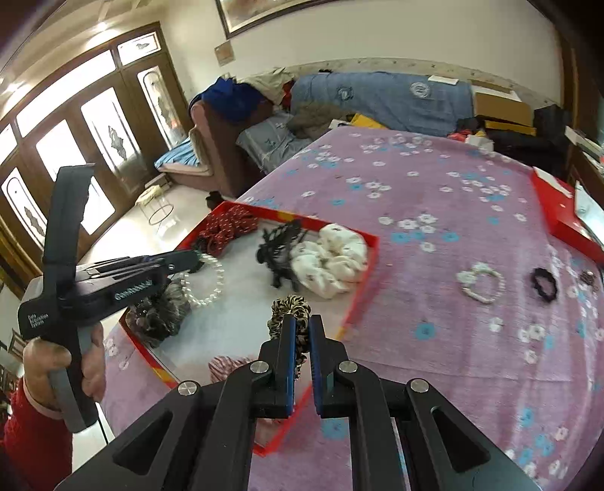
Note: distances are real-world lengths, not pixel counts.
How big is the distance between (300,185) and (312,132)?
1.313 m

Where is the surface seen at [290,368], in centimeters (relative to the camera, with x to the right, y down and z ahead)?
(-0.3, 3.9, 7.8)

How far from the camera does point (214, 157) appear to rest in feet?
5.378

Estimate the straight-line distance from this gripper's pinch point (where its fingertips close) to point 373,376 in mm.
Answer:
62

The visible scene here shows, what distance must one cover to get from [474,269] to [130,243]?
2.708 meters

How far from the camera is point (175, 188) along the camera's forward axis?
8.482ft

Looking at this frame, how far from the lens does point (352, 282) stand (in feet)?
0.821

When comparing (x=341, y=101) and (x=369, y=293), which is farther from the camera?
(x=341, y=101)

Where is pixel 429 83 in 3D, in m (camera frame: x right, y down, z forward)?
(0.847, -1.142, 0.979)

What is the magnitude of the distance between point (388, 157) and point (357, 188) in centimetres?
15.0

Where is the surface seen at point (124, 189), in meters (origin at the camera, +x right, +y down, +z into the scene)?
(-2.482, -1.017, 2.515)

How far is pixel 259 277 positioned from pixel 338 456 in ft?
0.730

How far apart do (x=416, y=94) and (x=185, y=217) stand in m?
2.188

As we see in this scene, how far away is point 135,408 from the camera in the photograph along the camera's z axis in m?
0.189

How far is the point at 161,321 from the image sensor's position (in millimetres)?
230

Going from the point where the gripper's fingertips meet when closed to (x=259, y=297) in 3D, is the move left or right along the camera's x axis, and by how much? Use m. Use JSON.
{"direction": "left", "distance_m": 0.046}

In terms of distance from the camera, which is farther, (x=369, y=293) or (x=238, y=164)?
(x=238, y=164)

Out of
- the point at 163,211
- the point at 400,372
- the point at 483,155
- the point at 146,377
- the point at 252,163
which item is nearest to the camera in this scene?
the point at 400,372

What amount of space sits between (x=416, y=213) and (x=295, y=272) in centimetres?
22.2

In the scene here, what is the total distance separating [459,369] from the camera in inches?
6.66

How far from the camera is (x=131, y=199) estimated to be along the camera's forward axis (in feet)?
8.693

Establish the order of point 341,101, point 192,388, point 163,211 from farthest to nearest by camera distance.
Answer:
point 163,211
point 341,101
point 192,388

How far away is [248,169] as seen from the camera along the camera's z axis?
1.800m

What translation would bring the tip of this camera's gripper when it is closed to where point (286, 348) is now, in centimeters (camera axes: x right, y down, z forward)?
(-0.6, -0.1, -4.1)

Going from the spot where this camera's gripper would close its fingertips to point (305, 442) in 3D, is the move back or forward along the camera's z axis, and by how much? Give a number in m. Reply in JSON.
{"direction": "forward", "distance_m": 0.032}

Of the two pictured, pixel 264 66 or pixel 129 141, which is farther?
pixel 129 141

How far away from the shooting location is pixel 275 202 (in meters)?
0.405
